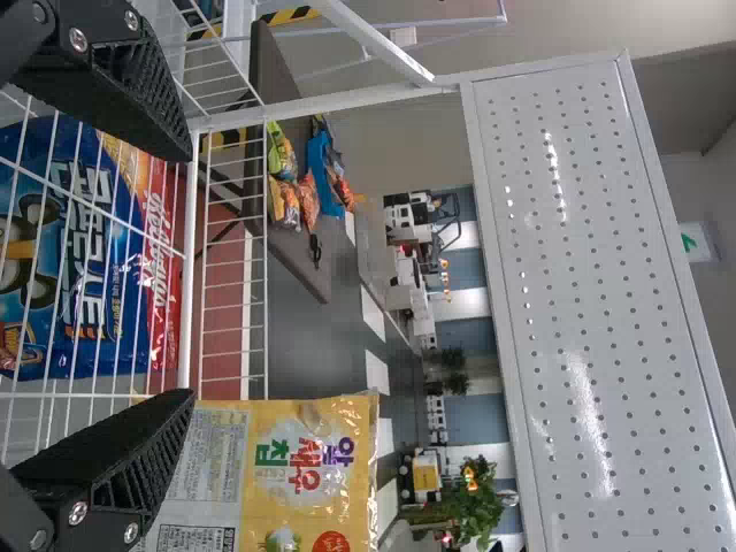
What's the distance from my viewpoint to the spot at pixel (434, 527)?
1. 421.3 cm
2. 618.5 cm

2

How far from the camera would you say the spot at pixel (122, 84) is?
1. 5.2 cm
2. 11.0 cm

2

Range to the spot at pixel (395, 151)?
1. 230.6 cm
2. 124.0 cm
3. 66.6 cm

1

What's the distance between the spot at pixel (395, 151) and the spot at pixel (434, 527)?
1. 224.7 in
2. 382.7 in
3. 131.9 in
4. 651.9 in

1

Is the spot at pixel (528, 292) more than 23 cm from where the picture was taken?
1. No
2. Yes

2

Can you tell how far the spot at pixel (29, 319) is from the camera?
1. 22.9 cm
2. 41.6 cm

2

